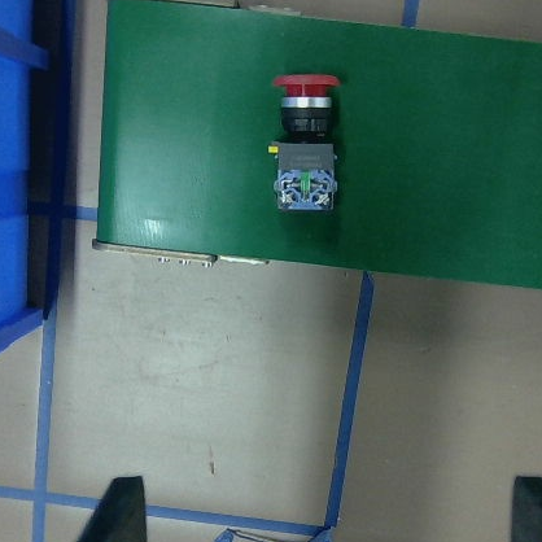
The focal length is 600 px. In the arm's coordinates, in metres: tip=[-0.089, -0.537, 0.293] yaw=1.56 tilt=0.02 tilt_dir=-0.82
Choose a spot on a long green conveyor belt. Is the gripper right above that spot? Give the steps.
Long green conveyor belt: at (507, 162)
Where the gripper would land: (311, 297)
Offset right in the picture ~ 0.121 m
Offset up in the picture ~ 0.094 m
Picture right, in the arm's axes = (cos(yaw), sin(yaw)) = (cos(1.56), sin(1.56)) = (0.011, 1.000)
Picture up, in the arm's axes = (-sin(yaw), cos(yaw)) = (-1.000, 0.011)
Move = offset right * picture right + offset up * picture up = 0.121 * (0.011, 1.000) + 0.094 * (-1.000, 0.011) = (-0.093, 0.122) m
New position = tip + move = (-0.089, -0.537) + (-0.093, 0.122) = (-0.182, -0.415) m
Length of the move = sqrt((-0.093)**2 + 0.122**2) = 0.153 m
Lined up (within 0.02 m)? 0.153 >= 0.02, so no
